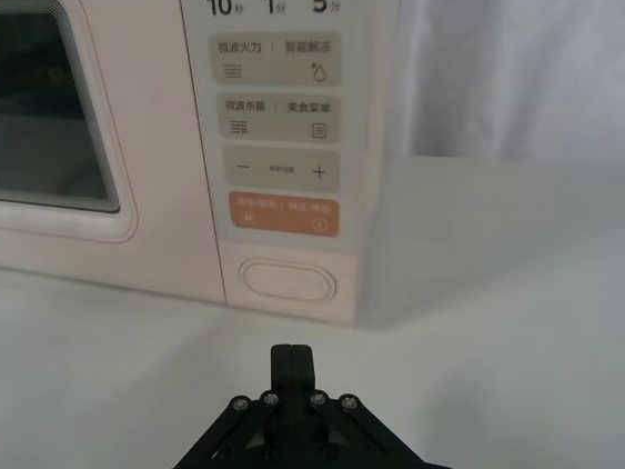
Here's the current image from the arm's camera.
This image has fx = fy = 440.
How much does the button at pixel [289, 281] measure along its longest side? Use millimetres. 58 millimeters
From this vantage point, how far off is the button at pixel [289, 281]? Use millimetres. 255 millimeters
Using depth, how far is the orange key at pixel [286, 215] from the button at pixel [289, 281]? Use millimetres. 47 millimeters
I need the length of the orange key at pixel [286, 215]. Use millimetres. 60 millimeters
